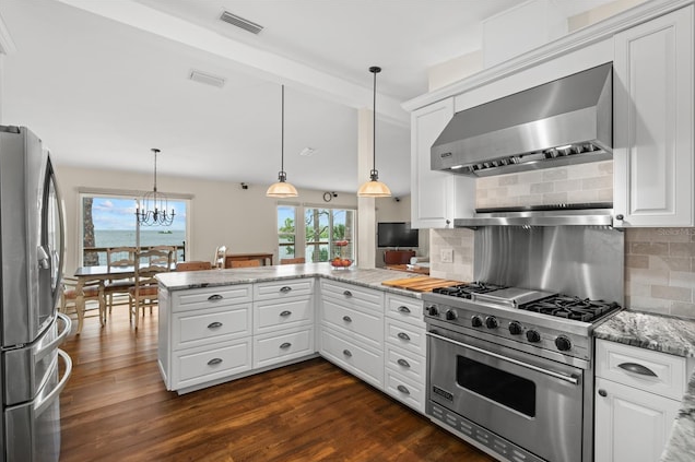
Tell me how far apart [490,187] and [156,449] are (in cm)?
283

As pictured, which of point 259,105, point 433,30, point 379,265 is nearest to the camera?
point 433,30

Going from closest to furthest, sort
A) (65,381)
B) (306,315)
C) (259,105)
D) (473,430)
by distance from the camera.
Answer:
1. (65,381)
2. (473,430)
3. (306,315)
4. (259,105)

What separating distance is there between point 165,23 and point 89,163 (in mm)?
4328

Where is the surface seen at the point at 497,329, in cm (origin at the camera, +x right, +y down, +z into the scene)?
(82, 54, 186)

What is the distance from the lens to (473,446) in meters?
2.05

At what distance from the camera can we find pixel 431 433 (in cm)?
218

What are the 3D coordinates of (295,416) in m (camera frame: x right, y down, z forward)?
(-0.36, 1.29, 2.37)

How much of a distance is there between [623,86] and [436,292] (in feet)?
4.90

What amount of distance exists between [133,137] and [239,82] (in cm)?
215

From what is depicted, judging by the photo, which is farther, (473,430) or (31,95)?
(31,95)

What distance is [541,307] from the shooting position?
180cm

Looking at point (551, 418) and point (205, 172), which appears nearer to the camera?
point (551, 418)

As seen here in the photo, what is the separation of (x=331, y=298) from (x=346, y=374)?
2.24 feet

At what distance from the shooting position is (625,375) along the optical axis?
1463mm

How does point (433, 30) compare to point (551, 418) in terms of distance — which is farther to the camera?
point (433, 30)

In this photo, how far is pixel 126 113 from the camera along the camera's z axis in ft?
13.5

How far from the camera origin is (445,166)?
2.26 m

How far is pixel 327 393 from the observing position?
8.85 feet

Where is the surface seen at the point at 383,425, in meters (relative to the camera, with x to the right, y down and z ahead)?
(0.24, 1.30, 2.27)

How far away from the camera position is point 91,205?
600cm

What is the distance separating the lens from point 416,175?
281cm

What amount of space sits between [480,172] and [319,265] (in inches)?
90.7
